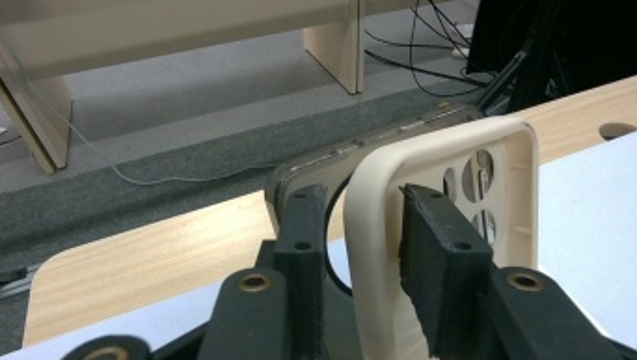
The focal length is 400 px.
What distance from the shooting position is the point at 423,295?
8.3 centimetres

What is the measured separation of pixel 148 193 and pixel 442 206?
1393 mm

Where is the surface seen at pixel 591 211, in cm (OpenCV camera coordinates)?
(20.8, 2.4, 29.8)

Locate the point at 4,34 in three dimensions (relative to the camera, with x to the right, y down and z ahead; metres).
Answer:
(-0.898, -0.415, 1.179)

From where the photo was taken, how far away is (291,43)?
2.225 m

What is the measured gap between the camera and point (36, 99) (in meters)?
1.381

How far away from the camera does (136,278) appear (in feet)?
0.984

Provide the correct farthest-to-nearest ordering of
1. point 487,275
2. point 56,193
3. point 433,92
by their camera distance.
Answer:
point 433,92 → point 56,193 → point 487,275

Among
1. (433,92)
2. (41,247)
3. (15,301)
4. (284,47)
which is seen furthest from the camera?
(284,47)

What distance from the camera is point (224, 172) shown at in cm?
141.5

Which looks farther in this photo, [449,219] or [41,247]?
[41,247]

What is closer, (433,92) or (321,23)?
(321,23)

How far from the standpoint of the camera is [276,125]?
161.7cm

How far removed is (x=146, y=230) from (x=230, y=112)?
4.706 ft

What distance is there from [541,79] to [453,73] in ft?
1.784

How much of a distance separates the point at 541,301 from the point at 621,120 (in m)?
0.473

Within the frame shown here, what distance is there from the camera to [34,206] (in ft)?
4.348

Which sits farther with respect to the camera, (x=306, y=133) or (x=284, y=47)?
(x=284, y=47)

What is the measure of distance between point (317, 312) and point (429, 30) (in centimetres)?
237.9

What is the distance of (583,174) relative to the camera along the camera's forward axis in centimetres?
33.1

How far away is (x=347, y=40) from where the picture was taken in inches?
65.28

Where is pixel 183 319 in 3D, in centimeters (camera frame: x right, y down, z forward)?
(-8.4, 8.7, 25.0)

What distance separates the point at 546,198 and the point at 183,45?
134.5 cm
